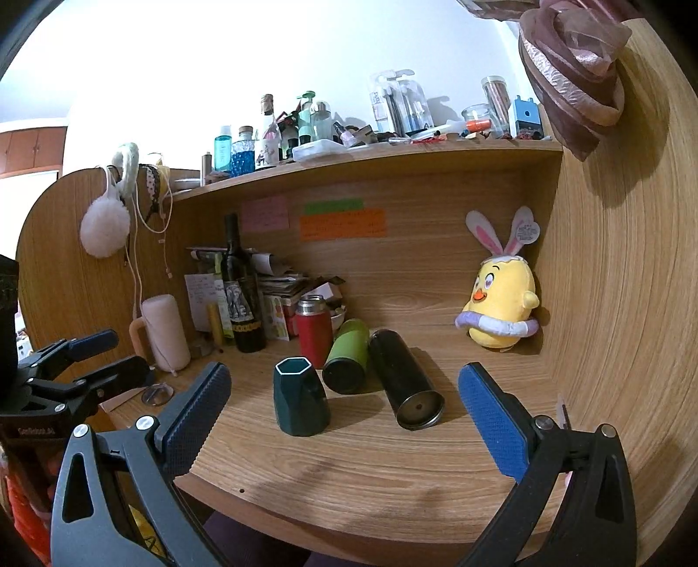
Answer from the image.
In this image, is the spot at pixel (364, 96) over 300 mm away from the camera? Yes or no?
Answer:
yes
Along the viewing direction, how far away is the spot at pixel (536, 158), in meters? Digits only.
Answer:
0.314
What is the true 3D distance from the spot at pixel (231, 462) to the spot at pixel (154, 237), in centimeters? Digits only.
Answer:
49.5
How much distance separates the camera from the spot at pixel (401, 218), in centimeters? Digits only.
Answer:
57.1
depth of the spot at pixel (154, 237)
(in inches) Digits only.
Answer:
19.2
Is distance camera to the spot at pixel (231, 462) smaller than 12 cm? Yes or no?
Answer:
no
